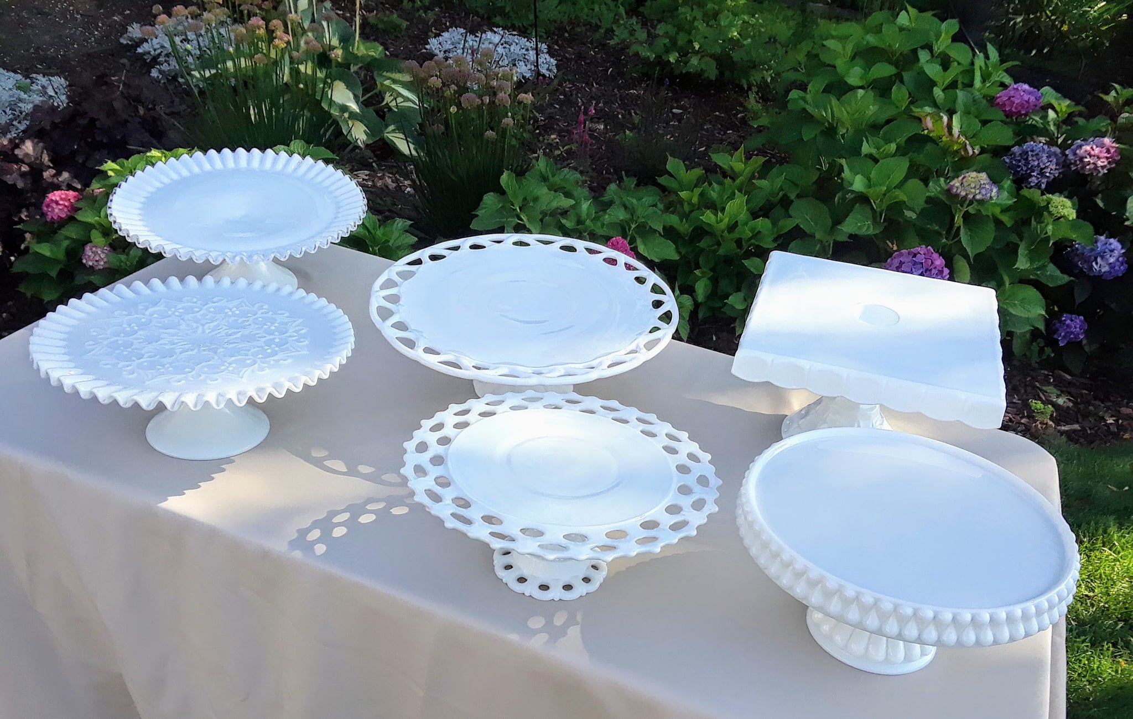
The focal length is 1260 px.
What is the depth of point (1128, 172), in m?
2.131
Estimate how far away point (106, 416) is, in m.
1.256
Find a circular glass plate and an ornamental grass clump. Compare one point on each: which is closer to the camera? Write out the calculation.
Circular glass plate: pixel (192, 343), depth ≈ 122.2 cm
Ornamental grass clump: pixel (466, 135), depth ≈ 217.4 cm
Comparison: 122.2 < 217.4
Answer: circular glass plate
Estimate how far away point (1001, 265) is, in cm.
206.8
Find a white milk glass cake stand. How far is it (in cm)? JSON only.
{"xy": [903, 546], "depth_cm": 102.6}
